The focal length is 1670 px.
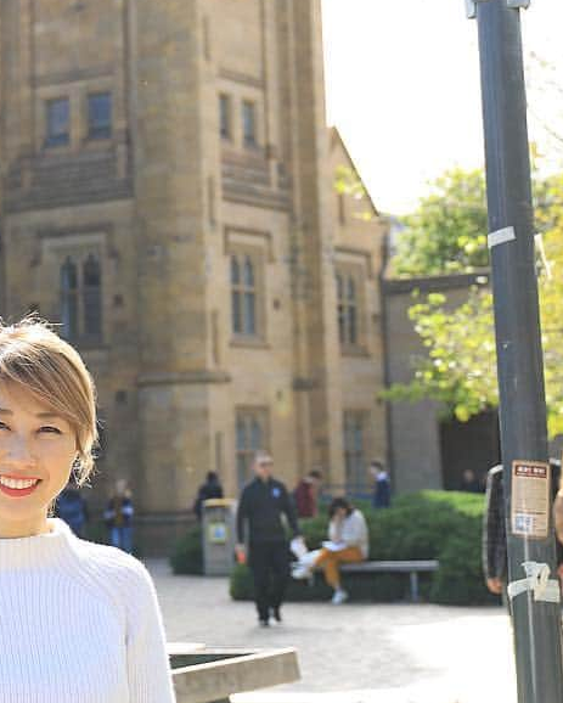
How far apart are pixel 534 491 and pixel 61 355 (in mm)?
1653

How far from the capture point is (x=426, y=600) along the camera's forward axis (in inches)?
941

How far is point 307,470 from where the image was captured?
4329 cm

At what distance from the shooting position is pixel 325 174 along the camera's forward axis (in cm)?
4445

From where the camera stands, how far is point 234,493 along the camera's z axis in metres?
40.3

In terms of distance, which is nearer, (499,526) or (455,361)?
(499,526)

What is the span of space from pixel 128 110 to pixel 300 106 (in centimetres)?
528

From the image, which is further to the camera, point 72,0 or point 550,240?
point 72,0

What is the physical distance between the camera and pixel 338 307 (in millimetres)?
49406

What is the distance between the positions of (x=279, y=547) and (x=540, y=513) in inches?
644

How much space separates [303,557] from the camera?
24.7 m

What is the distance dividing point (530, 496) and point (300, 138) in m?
40.4

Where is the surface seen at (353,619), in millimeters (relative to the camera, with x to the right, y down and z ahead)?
(893, 3347, 21367)

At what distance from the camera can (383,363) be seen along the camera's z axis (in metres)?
50.7

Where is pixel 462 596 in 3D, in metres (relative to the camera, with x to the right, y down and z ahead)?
(2.42, 3.26, 22.82)

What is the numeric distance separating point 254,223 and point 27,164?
6.04m

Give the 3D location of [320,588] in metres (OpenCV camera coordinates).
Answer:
(0.56, 3.44, 24.83)

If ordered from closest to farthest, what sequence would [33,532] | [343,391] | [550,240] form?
[33,532] < [550,240] < [343,391]

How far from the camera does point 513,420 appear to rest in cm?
422

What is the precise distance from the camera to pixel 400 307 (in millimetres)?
50749

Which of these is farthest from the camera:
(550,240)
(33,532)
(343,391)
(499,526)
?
(343,391)

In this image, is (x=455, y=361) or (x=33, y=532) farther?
(x=455, y=361)

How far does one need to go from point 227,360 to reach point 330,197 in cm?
667
